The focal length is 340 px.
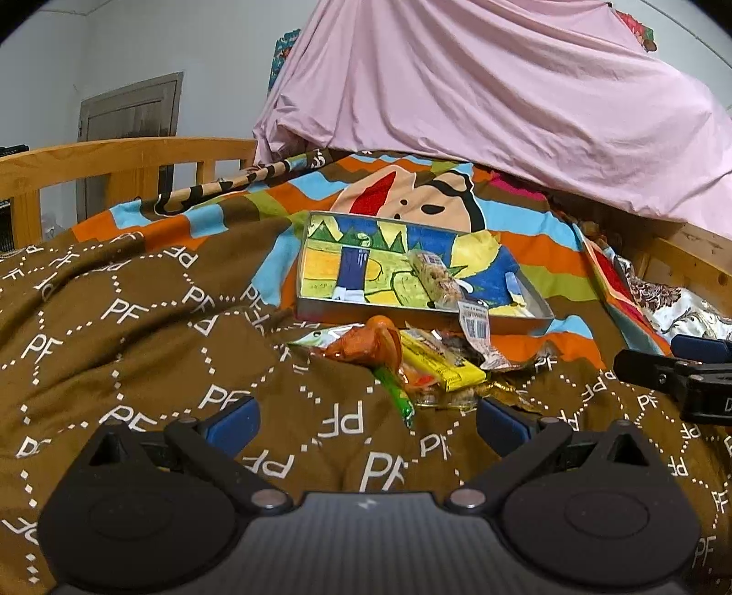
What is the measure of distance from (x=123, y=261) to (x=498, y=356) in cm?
39.5

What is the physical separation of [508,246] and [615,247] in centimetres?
47.6

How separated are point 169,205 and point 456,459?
53.0 cm

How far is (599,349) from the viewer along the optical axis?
0.395 m

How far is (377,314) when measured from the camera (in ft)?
1.253

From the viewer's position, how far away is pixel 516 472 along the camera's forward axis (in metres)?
0.066

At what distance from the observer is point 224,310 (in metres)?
0.305

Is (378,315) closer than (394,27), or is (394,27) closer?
(378,315)

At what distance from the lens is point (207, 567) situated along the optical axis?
0.038 meters

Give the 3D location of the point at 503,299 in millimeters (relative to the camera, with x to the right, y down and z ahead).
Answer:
(211, -29, 503)

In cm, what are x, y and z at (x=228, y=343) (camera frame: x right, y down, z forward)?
(-11.3, 2.0, 25.6)

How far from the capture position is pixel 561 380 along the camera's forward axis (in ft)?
1.103

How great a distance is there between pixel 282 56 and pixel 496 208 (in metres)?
0.991

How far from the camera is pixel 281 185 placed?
585mm

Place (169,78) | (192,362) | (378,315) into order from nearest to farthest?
(192,362), (378,315), (169,78)

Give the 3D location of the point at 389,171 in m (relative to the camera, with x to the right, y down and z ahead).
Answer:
(0.045, -0.314, 0.684)

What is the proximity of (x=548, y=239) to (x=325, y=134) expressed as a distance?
646 mm

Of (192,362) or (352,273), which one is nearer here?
(192,362)

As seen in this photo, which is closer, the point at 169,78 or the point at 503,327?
the point at 503,327

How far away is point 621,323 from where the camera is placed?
43.4cm

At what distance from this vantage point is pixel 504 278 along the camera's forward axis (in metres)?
0.544

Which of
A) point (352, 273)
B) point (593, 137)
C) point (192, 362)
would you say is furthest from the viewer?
point (593, 137)

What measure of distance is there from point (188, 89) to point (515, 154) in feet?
4.430
